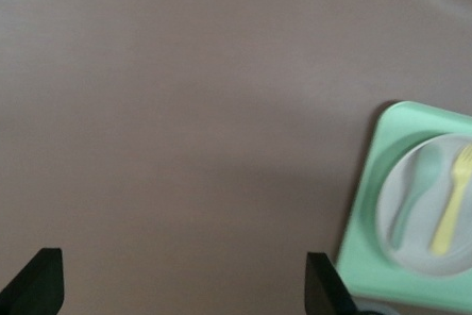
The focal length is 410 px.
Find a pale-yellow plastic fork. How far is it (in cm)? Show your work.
Position in the image: (466, 162)
Edges: (435, 254), (471, 144)
Span in the image = sqrt((471 - 435)^2 + (254 - 144)^2) = 116 px
True span: about 15.5 cm
Depth = focal length * true span / span in the image = 410 * 15.5 / 116 = 54.8 cm
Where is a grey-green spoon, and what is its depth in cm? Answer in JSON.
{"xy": [427, 167], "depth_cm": 53.9}
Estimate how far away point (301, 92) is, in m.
0.517
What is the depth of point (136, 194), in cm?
50.0
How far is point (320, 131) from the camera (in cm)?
52.6
